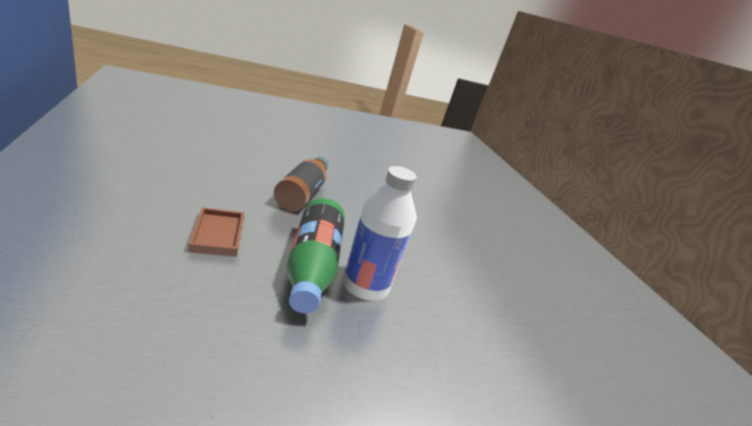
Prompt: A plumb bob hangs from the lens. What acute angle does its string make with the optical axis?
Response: 61°

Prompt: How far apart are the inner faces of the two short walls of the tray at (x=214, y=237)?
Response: 0.072 meters

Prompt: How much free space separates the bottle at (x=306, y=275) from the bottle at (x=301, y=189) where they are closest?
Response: 0.033 meters

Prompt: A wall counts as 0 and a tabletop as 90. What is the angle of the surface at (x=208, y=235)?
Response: 90°

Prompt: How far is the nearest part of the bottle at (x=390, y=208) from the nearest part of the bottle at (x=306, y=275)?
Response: 0.010 meters

